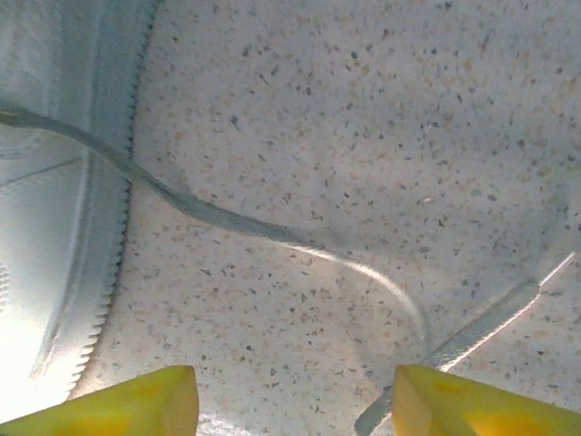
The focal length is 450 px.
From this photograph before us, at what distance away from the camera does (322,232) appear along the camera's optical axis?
193 mm

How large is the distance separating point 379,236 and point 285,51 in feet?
0.30

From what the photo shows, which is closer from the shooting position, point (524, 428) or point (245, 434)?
point (524, 428)

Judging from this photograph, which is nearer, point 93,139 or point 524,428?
point 524,428

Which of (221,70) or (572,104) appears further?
(221,70)

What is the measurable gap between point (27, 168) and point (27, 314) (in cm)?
5.7

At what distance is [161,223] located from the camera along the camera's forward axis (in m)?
0.20

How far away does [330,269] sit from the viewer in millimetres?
191

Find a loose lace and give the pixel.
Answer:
[262,228]

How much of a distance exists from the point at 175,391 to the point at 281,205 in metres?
0.12

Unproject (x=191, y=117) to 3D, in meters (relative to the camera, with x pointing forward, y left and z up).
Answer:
(0.205, 0.045, 0.045)

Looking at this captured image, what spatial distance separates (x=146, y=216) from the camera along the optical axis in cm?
20.6

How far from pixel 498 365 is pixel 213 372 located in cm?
11.9

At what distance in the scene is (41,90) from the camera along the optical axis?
15.6cm

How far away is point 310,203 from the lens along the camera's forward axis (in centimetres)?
19.4

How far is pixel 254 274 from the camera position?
0.20 m

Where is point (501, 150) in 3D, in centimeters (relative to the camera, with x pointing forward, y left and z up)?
(18.2, -8.5, 2.8)

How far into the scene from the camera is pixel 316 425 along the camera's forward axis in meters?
0.19
